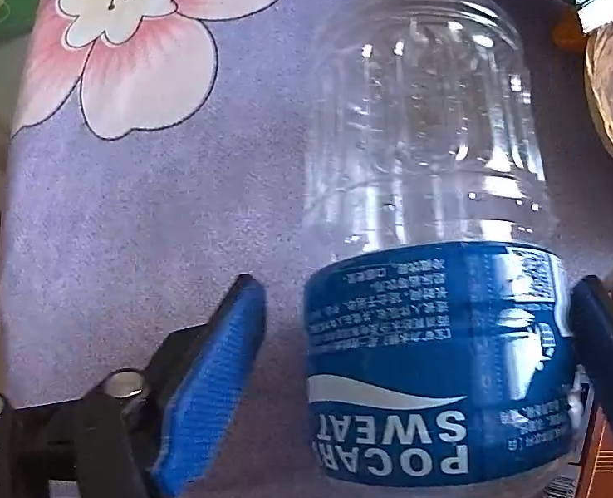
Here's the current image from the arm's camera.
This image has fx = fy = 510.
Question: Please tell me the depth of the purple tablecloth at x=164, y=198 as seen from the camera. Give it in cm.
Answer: 17.3

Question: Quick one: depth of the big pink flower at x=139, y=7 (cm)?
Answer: 20.2

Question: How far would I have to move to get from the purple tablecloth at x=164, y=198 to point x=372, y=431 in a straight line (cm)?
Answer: 11.3

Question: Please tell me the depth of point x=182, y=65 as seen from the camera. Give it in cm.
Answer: 19.0

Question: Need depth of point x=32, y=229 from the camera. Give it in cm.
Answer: 17.4

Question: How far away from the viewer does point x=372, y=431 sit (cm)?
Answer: 9.3

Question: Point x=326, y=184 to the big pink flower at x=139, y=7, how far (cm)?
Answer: 14.9

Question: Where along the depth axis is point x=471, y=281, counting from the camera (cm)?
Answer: 9.1

